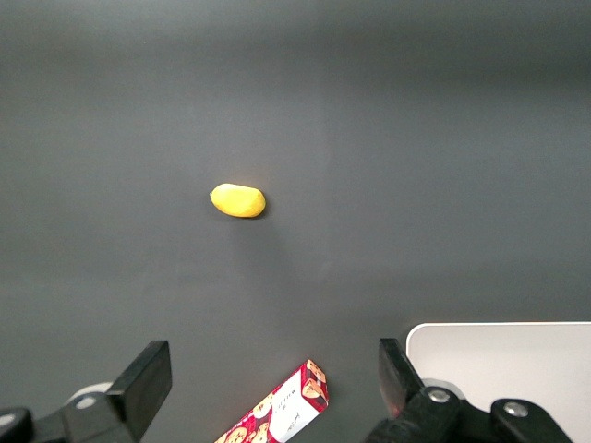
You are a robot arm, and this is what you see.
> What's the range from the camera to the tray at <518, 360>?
593 mm.
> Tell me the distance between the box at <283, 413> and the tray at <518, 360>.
398 mm.
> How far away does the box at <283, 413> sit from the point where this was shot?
541 mm.
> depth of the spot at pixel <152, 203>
593 mm.
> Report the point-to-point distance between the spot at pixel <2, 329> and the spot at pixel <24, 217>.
204 mm.
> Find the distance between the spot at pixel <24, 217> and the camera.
603 mm.
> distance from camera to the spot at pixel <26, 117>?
585 mm.
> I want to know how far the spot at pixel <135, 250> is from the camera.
603 mm.
